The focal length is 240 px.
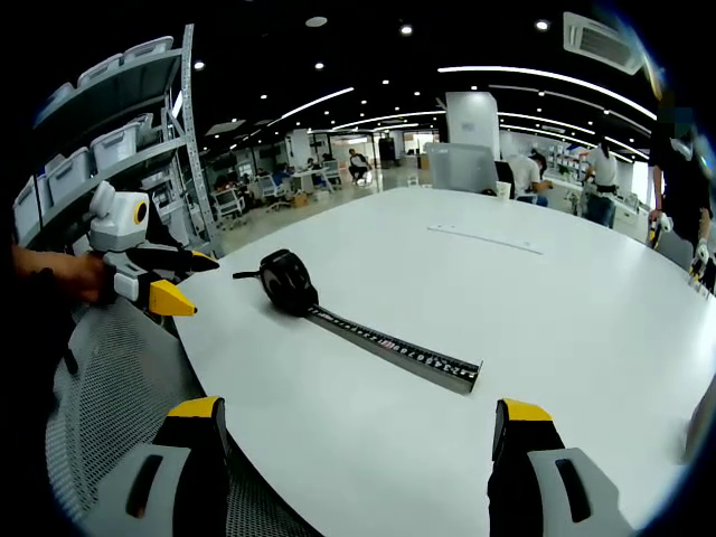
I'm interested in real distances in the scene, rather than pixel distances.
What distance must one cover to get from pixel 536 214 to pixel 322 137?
18.279ft

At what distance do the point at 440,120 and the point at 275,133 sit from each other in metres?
3.925

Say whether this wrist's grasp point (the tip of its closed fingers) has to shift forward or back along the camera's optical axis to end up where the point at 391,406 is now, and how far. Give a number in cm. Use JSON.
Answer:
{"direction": "forward", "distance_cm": 7.1}

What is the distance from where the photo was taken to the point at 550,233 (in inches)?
20.42

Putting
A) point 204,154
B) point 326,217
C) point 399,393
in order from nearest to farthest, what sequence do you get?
point 399,393 < point 326,217 < point 204,154

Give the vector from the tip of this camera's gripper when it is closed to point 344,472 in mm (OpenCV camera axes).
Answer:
(-18, 87, 19)

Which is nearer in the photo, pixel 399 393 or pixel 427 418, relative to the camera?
pixel 427 418

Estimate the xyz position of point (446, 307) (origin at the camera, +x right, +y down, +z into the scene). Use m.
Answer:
(0.117, 0.030, 0.309)

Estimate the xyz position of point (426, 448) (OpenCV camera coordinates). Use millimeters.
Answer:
(54, 134, 156)

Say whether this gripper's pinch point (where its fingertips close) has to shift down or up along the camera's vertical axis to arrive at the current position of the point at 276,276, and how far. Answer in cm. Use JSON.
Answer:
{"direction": "up", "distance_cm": 7.3}

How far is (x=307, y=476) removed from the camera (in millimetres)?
142

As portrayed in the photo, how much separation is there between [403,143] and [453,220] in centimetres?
524.3

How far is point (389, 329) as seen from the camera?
0.285 metres

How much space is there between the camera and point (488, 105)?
2.965 meters

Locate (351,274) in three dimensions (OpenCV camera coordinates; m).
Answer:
(-0.016, -0.018, 0.409)

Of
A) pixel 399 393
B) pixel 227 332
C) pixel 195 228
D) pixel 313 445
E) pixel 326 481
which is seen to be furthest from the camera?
pixel 195 228

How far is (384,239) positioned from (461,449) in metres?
0.452

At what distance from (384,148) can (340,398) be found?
18.335 ft

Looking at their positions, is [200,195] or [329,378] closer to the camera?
[329,378]

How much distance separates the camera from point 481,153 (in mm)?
1066

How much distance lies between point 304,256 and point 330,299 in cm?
18.3

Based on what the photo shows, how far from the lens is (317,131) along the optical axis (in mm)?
4811

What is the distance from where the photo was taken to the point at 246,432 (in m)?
0.176

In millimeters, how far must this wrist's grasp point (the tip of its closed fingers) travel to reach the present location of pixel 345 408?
93

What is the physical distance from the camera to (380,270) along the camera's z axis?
1.348ft

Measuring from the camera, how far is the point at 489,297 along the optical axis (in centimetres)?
31.4

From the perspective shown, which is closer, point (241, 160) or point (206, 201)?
point (206, 201)
